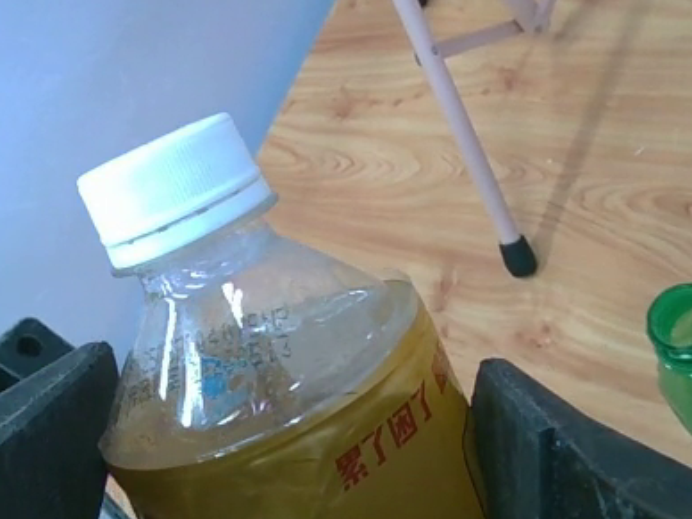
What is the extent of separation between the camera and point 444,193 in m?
0.595

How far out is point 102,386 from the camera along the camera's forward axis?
13.5cm

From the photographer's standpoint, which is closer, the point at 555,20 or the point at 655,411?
the point at 655,411

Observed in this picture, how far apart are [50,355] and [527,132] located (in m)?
0.419

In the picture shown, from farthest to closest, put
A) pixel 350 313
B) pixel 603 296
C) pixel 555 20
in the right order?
pixel 555 20
pixel 603 296
pixel 350 313

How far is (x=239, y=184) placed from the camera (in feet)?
0.416

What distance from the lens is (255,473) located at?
114 millimetres

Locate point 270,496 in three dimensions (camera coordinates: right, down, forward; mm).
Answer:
(-12, 36, 115)

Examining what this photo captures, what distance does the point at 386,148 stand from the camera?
66.9 centimetres

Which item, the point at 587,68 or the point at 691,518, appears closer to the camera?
the point at 691,518

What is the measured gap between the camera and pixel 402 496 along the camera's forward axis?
0.121 meters

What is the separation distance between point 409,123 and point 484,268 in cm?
18.0

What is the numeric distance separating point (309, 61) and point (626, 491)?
30.64 inches

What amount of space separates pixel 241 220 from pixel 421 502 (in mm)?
54

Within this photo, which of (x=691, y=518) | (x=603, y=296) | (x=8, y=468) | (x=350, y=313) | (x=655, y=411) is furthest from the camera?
(x=603, y=296)

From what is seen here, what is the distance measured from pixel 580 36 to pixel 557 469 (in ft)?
1.752

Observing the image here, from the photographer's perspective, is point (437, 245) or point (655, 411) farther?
point (437, 245)

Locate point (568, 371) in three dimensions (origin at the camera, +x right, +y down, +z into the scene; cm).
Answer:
(13.2, 6.7, 45.8)

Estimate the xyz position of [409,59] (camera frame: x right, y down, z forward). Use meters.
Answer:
(0.057, -0.181, 0.700)

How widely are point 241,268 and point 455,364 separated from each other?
1.333 ft

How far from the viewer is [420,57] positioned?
1.488ft

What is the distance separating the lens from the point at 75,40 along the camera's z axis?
70.4 cm

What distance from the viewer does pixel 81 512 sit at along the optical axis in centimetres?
12.4
